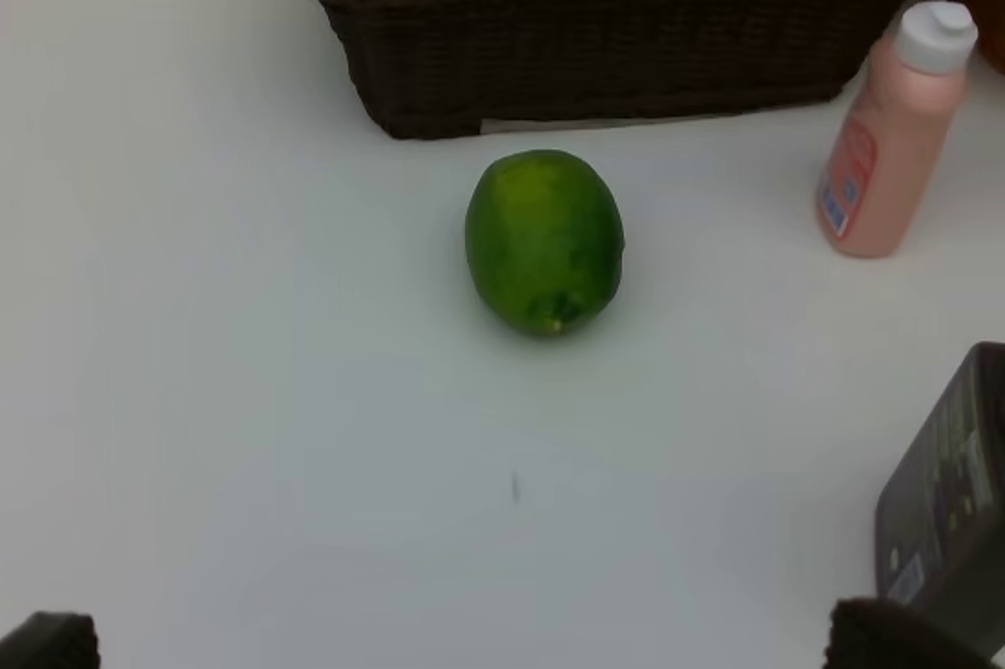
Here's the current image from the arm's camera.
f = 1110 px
**Question:** Turn the photo upside down with a half-turn. Is the pump bottle at (949, 509) then to the left or right of the green fruit at (546, 241)?
**Answer:** left

**Question:** To tow the pump bottle at (949, 509) closer to the centre of the photo, which side of it should the rope be tied to, left or right?
**Answer:** left

